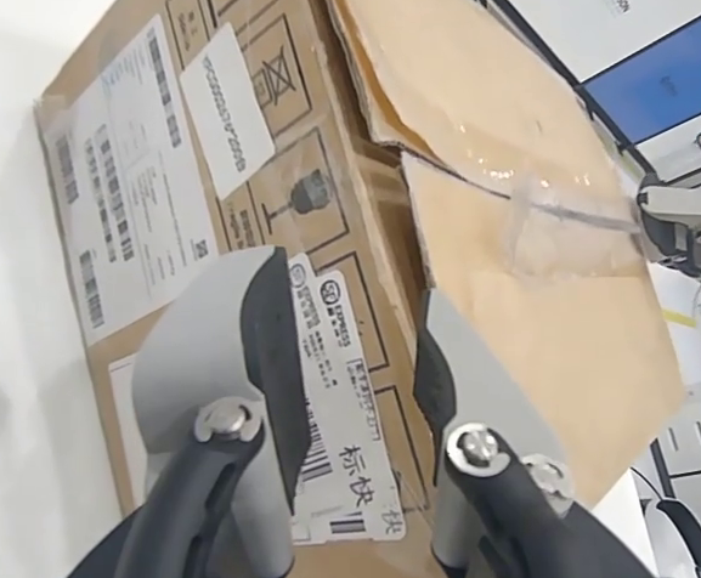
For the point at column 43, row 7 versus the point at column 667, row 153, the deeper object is the point at column 667, row 153.
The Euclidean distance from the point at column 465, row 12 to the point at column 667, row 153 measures 544.6 cm.
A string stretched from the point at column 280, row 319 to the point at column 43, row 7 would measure 27.4 cm.
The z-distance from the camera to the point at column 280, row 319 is 12.0 cm.
